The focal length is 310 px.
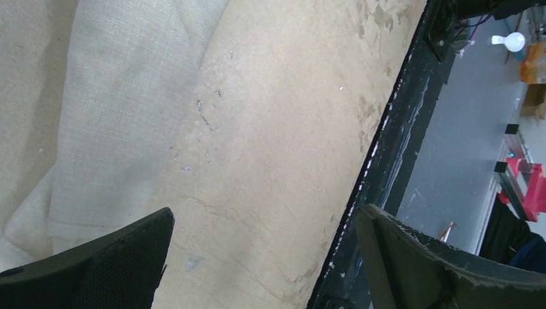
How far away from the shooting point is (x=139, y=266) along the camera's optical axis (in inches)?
4.37

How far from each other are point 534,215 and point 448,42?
30.65 inches

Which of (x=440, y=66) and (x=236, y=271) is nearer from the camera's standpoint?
(x=236, y=271)

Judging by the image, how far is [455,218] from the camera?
626 millimetres

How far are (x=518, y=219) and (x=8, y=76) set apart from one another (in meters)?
1.331

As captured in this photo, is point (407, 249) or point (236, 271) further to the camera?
point (236, 271)

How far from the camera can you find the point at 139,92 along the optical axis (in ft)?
0.661

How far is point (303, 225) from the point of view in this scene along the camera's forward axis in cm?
35.4

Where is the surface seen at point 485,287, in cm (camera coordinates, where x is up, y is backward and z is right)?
(-2.7, -5.9, 4.3)

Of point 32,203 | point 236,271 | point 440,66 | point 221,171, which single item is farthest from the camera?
point 440,66

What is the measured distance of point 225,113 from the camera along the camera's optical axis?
27.5 cm

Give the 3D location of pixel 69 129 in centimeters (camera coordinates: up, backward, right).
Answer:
(1.4, -18.0, -11.8)

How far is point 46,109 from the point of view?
0.196m

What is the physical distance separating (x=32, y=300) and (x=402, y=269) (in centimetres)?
10.1

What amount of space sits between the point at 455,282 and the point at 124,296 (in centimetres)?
9.9

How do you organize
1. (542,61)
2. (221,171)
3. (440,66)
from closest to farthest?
(221,171) < (440,66) < (542,61)

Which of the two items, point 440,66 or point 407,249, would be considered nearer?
point 407,249

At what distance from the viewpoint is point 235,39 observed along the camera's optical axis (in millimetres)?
273

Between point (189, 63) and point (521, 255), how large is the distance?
3.942 feet

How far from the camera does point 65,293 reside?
7.4 centimetres

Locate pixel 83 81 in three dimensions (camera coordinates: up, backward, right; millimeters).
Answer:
(43, -182, -111)

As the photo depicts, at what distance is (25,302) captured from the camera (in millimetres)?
63

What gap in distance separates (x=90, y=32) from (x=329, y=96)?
247mm
